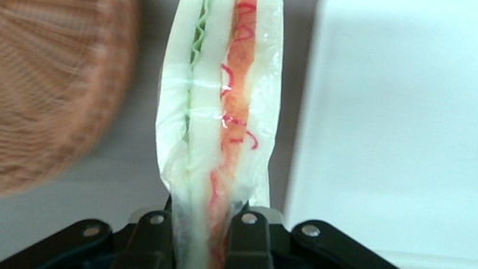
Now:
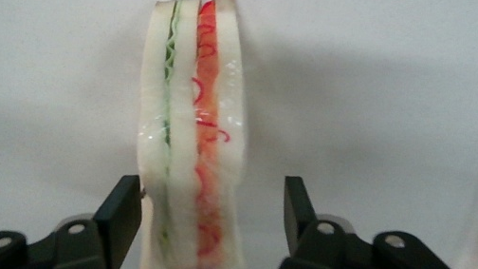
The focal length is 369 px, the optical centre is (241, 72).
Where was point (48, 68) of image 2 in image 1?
[389, 103]
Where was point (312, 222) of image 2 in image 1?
on the gripper
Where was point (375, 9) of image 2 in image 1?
out of view
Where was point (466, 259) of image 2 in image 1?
out of view
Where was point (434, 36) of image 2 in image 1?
out of view
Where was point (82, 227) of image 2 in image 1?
on the gripper
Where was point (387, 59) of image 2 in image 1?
out of view
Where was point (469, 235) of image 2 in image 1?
out of view
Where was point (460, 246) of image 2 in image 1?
out of view
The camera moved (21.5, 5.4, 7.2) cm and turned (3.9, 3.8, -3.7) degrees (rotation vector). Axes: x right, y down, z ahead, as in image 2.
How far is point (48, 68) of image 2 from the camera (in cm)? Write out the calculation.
In image 1: (389, 103)
Lens distortion: small
With the camera's turn undone = (389, 103) rotated by (-3.9, -3.8, 3.7) degrees = (359, 136)
Shift in x = 359 - 48 = 311 px
Pixels from centre = 359 - 241 = 118 px
Depth = (focal length * move right - pixels from centre * move ahead) / shift = (369 * 21.5 - 118 * 7.2) / 311 = (7933.5 - 849.6) / 311 = 7083.9 / 311 = 22.8 cm
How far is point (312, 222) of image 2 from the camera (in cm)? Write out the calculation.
In image 1: it moves with the camera, so can't triangulate
Depth by eye ≈ 11.5 cm
